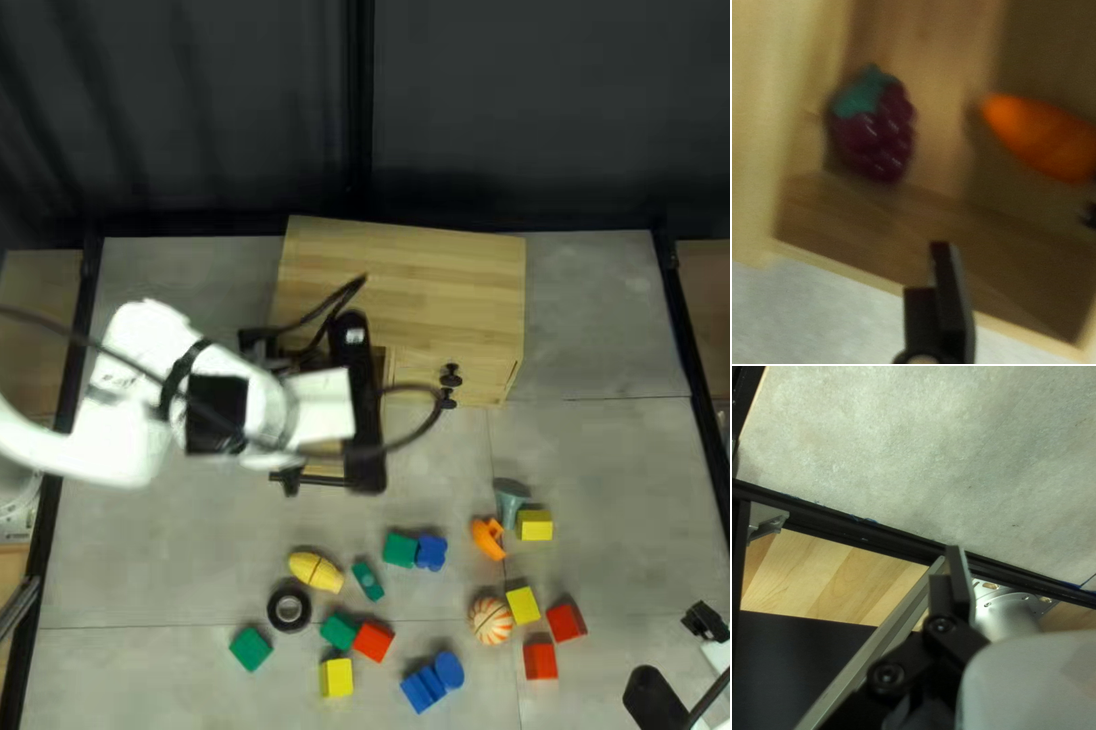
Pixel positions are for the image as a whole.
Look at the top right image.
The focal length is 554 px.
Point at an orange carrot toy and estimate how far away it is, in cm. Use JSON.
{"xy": [1048, 139], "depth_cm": 30.5}
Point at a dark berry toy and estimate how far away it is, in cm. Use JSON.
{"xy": [875, 130], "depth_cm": 32.4}
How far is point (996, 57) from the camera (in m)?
0.320
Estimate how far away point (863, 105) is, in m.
0.320
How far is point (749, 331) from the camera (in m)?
0.462
